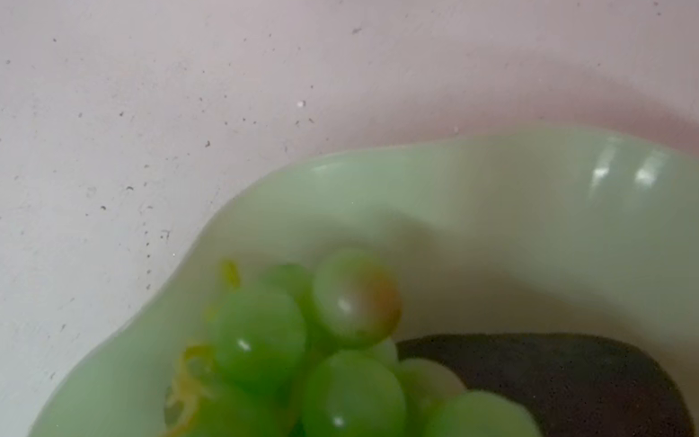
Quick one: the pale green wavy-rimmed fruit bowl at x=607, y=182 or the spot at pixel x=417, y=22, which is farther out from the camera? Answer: spot at pixel x=417, y=22
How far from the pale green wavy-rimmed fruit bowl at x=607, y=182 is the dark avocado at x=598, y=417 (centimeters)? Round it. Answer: 5
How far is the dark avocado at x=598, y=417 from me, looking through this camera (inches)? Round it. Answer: 6
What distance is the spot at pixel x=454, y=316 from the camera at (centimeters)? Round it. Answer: 17
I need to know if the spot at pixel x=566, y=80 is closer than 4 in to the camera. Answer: No.
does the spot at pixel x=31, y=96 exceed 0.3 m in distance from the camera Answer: No.
